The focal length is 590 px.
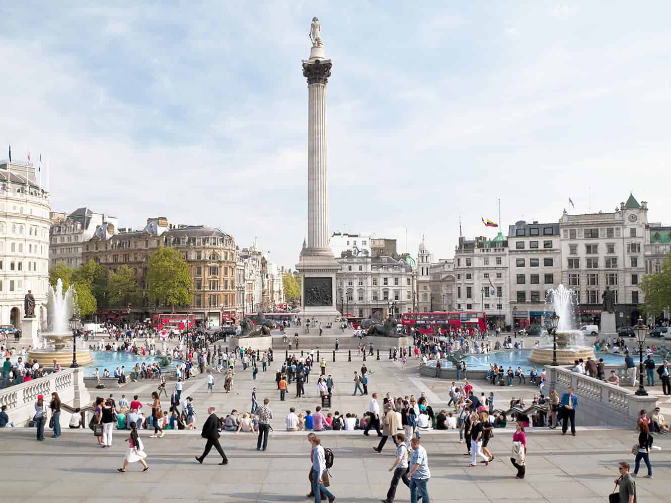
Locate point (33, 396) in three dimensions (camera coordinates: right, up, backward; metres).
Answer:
(-10.69, -5.12, -20.50)

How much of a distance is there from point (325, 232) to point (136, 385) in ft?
114

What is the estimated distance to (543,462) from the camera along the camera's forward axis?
14.5m

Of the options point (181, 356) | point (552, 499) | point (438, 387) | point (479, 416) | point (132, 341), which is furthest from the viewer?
point (132, 341)

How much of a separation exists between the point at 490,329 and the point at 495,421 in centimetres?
6300

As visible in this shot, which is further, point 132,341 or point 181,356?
point 132,341

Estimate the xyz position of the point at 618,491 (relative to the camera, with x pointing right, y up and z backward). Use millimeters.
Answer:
(5395, -4587, -11319)

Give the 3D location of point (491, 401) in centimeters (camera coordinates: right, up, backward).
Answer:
(608, -584, -2303)

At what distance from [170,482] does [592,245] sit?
253 ft

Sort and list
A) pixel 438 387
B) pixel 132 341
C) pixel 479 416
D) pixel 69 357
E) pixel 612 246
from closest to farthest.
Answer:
pixel 479 416
pixel 438 387
pixel 69 357
pixel 132 341
pixel 612 246

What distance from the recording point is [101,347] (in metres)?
54.3

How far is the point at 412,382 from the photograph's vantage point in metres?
33.0

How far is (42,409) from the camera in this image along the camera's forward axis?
16432mm

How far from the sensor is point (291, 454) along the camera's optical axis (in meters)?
15.3

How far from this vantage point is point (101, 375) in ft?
117

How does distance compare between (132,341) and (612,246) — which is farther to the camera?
(612,246)

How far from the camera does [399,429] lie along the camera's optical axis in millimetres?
15458

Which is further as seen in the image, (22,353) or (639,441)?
(22,353)

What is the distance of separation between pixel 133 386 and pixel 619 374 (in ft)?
84.4

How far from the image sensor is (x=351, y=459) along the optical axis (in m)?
14.8

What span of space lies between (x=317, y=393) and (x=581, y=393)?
41.8ft

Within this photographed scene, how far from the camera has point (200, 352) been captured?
4072 cm

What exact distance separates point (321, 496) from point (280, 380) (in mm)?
17126
